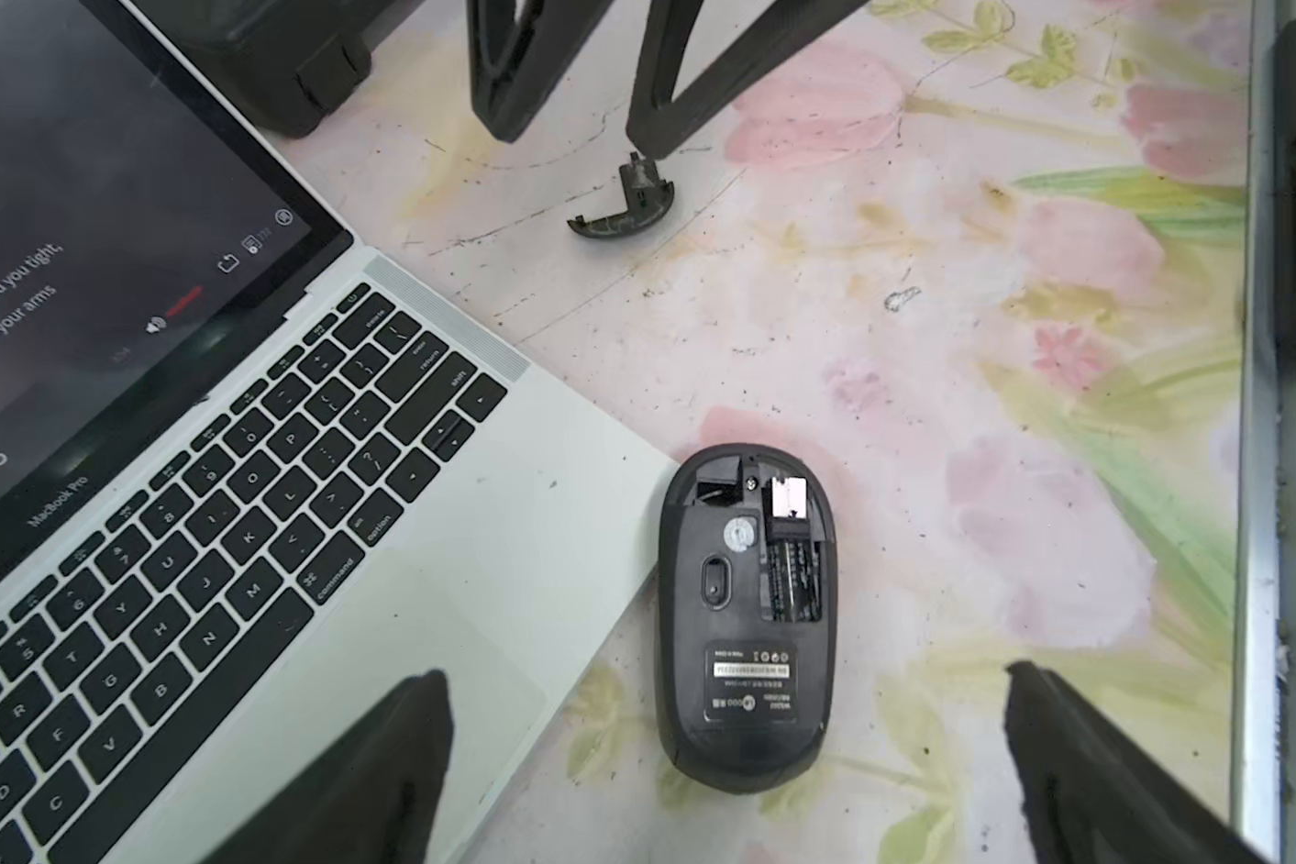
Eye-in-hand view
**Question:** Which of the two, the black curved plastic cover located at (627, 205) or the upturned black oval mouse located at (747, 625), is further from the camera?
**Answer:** the black curved plastic cover

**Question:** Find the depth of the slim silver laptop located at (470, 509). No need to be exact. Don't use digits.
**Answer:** twenty-four centimetres

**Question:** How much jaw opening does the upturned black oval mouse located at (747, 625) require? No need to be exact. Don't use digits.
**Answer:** six centimetres

